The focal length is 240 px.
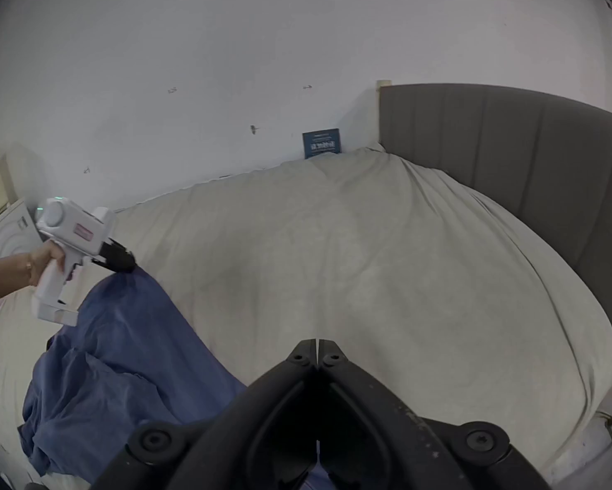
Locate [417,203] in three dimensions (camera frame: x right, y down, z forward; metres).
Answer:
(0.243, -0.089, 0.471)

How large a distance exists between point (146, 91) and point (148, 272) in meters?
0.911

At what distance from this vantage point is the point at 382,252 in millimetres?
377

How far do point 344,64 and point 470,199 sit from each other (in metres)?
0.851

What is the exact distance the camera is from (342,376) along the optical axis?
0.076m

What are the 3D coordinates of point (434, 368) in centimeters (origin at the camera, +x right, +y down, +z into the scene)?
(14.1, 13.9, 21.3)

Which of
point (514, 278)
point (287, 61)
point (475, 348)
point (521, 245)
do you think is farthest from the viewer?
point (287, 61)

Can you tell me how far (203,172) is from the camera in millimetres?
1024

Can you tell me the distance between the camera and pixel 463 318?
9.80 inches

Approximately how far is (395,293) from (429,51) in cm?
126.0

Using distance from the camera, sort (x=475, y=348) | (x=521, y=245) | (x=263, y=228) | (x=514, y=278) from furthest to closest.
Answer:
(x=263, y=228) > (x=521, y=245) > (x=514, y=278) > (x=475, y=348)

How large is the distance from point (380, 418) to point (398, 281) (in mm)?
293

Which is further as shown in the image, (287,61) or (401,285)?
(287,61)

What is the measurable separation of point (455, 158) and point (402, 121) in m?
0.319

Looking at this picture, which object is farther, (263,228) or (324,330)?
(263,228)

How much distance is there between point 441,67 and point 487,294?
4.072ft

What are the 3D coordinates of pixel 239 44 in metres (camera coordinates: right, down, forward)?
(-0.300, -0.852, 0.739)

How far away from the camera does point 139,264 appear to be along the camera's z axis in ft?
1.535

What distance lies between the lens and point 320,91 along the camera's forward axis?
905 millimetres

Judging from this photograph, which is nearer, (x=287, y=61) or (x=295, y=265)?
(x=295, y=265)

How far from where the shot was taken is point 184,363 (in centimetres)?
24.8

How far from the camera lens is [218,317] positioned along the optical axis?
32.3 centimetres

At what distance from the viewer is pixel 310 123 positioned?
3.221ft
